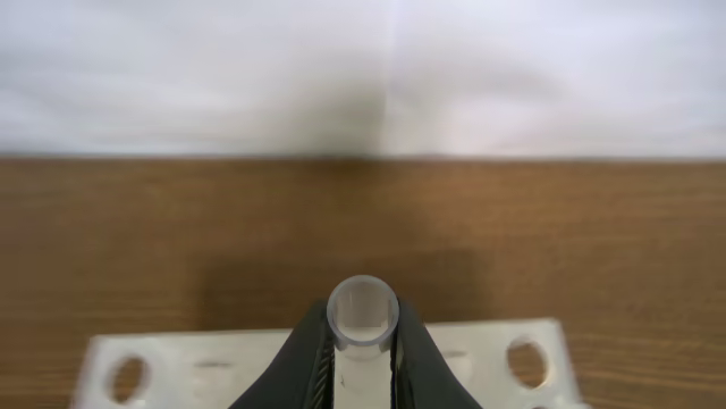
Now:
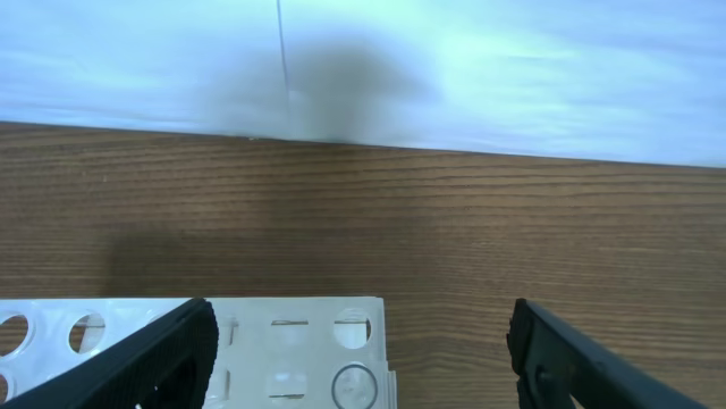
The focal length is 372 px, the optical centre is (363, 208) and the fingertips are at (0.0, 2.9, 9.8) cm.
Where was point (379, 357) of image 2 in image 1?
[571, 399]
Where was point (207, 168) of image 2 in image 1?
[292, 193]
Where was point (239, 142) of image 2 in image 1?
[323, 163]
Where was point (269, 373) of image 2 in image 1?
out of view
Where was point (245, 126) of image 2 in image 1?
[330, 145]
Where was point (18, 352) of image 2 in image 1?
[144, 398]
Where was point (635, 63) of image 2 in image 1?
out of view
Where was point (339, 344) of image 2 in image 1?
[514, 382]
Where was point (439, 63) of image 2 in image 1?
[557, 58]
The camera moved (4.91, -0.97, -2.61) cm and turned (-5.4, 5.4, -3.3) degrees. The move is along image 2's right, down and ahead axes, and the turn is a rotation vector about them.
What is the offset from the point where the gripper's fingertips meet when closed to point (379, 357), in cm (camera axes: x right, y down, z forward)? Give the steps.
Same point in image 1: (571, 399)
Lens distortion: small
With the camera's turn undone = (571, 399) rotated by (5.4, -5.4, 3.3) degrees = (510, 359)
Disparity in x = 510 − 379 = 131 px
Pixels from centre = 510 − 363 = 147 px
Depth = (focal length × move right − pixels from centre × move ahead) / disparity = (372 × 4.91 − 147 × (-2.61)) / 131 = (1826.52 − (-383.67)) / 131 = 2210.19 / 131 = 16.9 cm
Right of the camera = (x − centre x) × depth / focal length = (379 − 363) × 16.9 / 372 = 0.7 cm
Down from the camera = (y − centre y) × depth / focal length = (357 − 208) × 16.9 / 372 = 6.8 cm
From the fingertips = (right, down, depth) − fingertips = (0.7, 6.8, 16.9) − (0.0, 2.9, 9.8) = (0.7, 3.9, 7.1) cm
Between the fingers? no
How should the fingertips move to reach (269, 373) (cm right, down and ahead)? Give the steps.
Same point in image 1: out of view, so can't triangulate
Depth ≈ 16.6 cm
Right of the camera = (x − centre x) × depth / focal length = (269 − 363) × 16.6 / 372 = -4.2 cm
Down from the camera = (y − centre y) × depth / focal length = (373 − 208) × 16.6 / 372 = 7.4 cm
From the fingertips = (right, down, depth) − fingertips = (-4.2, 7.4, 16.6) − (0.0, 2.9, 9.8) = (-4.2, 4.5, 6.8) cm
Between the fingers? no
